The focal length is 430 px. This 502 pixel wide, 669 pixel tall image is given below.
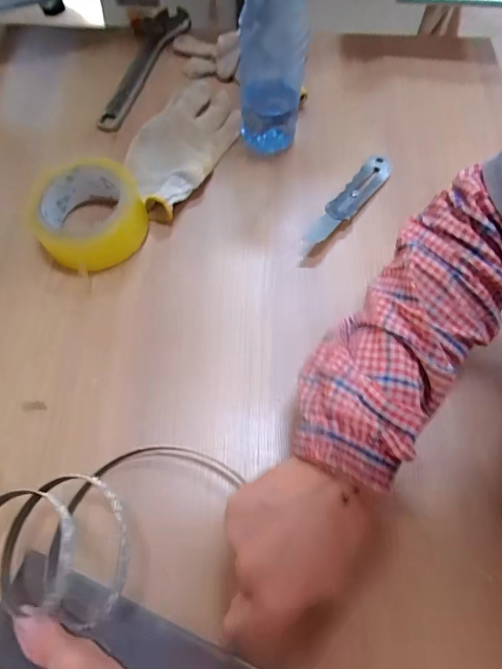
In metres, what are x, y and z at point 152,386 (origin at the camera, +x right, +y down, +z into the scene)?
(-0.093, 0.049, 0.411)

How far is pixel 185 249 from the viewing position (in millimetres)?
450

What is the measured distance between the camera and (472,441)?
376mm

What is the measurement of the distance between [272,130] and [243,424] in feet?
1.063

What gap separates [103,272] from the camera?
0.432 metres

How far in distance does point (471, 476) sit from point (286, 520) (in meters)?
0.187

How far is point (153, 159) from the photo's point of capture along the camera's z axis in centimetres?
46.6

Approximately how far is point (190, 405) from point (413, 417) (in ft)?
0.679

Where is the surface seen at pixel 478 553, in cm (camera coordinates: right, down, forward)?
(17.6, 16.9, 33.4)

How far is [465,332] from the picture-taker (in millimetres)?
301

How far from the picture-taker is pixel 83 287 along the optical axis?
0.422m

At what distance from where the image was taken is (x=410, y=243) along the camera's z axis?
1.040ft

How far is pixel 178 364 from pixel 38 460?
0.145 m

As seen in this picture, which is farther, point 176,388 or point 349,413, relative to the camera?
point 176,388

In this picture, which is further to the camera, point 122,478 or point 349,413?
point 122,478

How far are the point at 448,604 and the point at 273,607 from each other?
150 mm

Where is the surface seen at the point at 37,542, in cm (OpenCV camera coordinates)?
(-16.2, 15.8, 32.9)

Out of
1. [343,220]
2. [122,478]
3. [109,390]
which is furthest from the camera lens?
[343,220]

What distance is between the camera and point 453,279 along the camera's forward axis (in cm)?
29.6

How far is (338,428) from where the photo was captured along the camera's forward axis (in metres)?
0.285

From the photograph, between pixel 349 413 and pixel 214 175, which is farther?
pixel 214 175

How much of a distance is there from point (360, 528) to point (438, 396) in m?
0.103

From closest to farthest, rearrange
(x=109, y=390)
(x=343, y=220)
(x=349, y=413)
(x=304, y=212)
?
(x=349, y=413) → (x=109, y=390) → (x=343, y=220) → (x=304, y=212)
